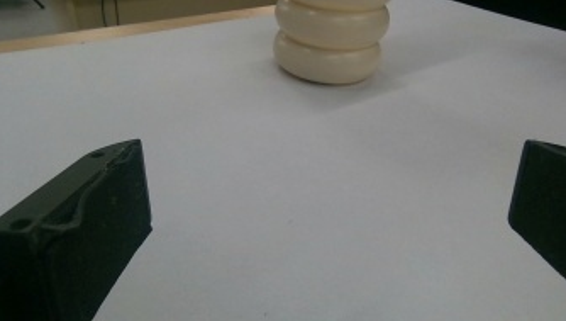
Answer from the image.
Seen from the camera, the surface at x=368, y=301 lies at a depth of 16.2 cm.
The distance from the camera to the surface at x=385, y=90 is 33.1 cm.
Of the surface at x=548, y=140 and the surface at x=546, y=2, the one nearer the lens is the surface at x=548, y=140.
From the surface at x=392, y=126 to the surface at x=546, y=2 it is 59.9 cm.
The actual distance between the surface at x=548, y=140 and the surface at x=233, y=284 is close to 26.7 cm.
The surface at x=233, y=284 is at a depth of 16.5 cm.
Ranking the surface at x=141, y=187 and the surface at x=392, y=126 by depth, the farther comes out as the surface at x=392, y=126.
